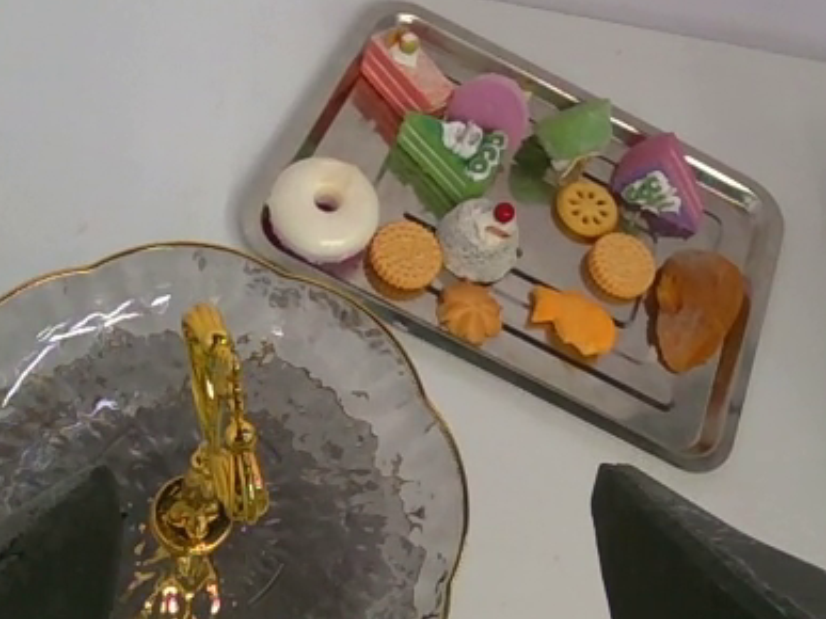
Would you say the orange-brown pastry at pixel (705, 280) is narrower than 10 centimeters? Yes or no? yes
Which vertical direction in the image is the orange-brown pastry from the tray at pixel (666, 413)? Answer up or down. up
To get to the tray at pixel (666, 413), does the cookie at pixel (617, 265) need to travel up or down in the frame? down
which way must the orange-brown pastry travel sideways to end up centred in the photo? left
